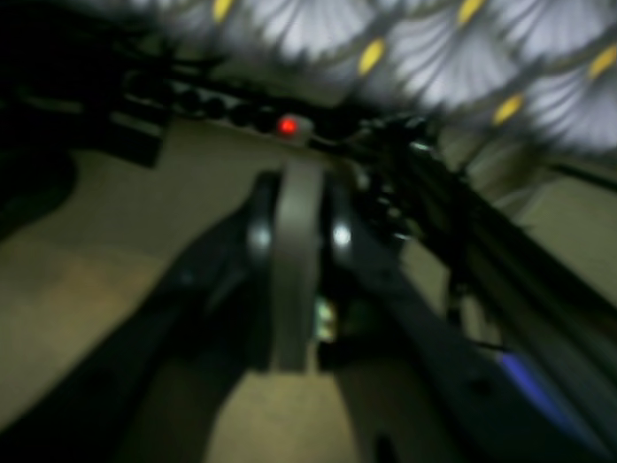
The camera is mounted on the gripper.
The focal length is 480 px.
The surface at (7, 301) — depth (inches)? 37.3
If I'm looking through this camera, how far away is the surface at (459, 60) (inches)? 4.6
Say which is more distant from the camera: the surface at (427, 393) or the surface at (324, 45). surface at (324, 45)
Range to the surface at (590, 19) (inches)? 4.5
